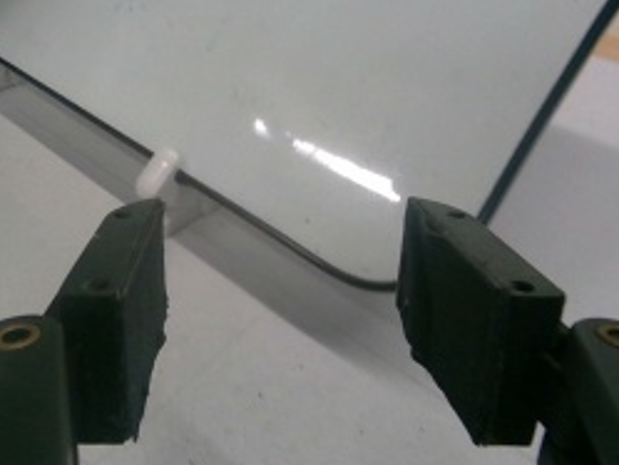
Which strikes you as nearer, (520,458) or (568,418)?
(568,418)

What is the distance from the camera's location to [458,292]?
88mm

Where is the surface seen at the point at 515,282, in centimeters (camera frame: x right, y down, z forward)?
(2.8, 0.7, 7.9)

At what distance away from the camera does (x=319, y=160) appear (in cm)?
19.3

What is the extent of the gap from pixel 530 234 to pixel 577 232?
0.070ft

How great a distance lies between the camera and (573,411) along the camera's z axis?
75mm

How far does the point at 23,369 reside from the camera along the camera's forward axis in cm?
6.0

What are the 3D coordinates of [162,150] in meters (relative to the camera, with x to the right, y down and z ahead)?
(-0.059, -0.033, 0.210)

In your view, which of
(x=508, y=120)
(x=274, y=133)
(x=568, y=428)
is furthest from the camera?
(x=274, y=133)

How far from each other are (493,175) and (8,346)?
147 millimetres

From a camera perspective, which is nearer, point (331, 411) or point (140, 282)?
point (140, 282)

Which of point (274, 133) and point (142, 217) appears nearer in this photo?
point (142, 217)

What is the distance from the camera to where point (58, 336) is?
6.6 cm

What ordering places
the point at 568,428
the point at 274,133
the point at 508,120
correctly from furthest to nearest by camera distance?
the point at 274,133, the point at 508,120, the point at 568,428

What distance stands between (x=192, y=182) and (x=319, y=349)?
0.079 metres

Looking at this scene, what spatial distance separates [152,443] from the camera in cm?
16.3

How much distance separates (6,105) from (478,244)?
29.4 centimetres

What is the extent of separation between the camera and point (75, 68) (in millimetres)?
245

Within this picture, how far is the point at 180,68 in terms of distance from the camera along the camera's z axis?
223 mm

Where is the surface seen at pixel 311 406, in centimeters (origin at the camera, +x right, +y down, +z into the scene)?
(0.0, 5.6, 17.9)

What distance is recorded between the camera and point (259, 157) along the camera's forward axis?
7.90 inches

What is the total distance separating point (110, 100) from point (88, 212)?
0.170 feet

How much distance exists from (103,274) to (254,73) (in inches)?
5.93
